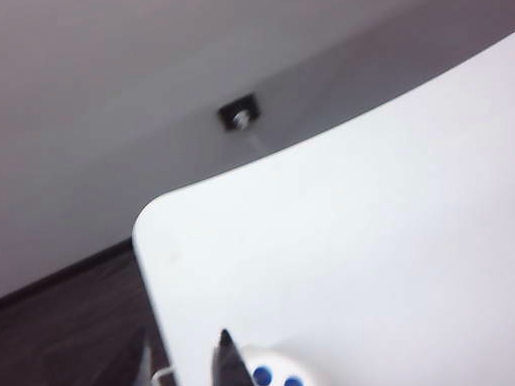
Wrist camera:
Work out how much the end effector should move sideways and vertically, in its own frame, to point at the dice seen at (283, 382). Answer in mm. right 52 / down 244
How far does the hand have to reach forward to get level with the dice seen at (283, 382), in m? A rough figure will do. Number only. 0.17
